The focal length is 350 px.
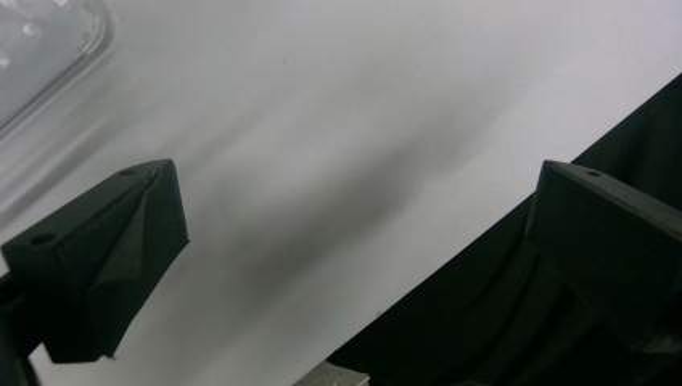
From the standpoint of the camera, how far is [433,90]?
0.114 meters

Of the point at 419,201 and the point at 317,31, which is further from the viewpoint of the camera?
the point at 419,201

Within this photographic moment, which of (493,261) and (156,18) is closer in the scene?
(156,18)

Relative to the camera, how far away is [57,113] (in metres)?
0.092

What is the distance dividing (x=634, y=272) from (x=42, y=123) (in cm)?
14.1

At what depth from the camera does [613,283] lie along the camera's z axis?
0.068 meters

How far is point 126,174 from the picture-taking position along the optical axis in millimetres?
75

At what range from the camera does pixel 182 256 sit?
0.111 meters

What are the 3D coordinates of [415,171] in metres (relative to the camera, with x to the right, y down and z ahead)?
(0.026, -0.007, 0.121)

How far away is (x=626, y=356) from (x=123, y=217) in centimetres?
28.6

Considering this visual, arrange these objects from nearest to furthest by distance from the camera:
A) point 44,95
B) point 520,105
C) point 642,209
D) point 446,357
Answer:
point 642,209 < point 44,95 < point 520,105 < point 446,357

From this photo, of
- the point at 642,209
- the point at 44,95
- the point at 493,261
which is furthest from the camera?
the point at 493,261

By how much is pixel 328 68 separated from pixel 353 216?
1.92 inches

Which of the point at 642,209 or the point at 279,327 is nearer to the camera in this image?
the point at 642,209

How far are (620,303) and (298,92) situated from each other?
9.2cm

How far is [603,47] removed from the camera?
12.3cm

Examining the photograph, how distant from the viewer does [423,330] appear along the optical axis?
0.204 metres

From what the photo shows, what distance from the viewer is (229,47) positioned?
0.097m

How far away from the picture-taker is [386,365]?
0.219 meters

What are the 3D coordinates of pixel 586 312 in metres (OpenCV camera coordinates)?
(0.152, 0.074, 0.212)

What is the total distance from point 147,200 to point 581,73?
144mm

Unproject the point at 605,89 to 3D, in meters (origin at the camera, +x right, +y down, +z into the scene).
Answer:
(0.099, -0.038, 0.128)

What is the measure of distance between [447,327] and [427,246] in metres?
0.101
